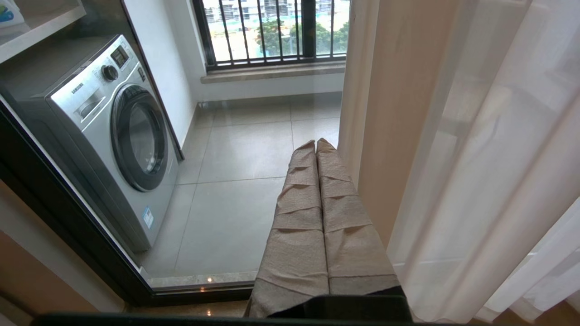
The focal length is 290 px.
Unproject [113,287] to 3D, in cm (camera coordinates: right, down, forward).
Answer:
(-64.0, 43.4, 104.2)

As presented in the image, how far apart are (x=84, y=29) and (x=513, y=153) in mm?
1420

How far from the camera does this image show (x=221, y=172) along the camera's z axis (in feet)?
5.251

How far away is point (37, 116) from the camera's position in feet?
2.653

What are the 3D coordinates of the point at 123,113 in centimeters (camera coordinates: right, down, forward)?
(-63.1, -19.9, 108.5)

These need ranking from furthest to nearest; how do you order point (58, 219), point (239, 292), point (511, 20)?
point (239, 292) → point (58, 219) → point (511, 20)

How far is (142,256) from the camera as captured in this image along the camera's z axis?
126.4 centimetres

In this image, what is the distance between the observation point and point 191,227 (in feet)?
4.533

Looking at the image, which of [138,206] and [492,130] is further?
[138,206]

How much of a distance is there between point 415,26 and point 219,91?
1786 millimetres

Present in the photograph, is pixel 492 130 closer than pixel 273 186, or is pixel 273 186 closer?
pixel 492 130

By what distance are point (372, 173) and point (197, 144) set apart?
150.8 cm

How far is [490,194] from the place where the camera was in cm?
53.9

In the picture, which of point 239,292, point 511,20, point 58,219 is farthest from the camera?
point 239,292

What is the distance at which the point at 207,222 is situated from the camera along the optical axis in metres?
1.394

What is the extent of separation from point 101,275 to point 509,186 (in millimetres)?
1187

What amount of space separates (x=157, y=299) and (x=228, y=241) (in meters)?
0.349

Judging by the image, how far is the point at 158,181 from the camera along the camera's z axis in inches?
52.03

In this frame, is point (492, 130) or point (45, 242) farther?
point (45, 242)

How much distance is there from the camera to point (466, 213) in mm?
576

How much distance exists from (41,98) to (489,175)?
1098 millimetres

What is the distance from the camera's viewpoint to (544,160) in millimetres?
480

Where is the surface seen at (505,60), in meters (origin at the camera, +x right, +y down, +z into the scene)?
(0.284, -0.142, 0.384)
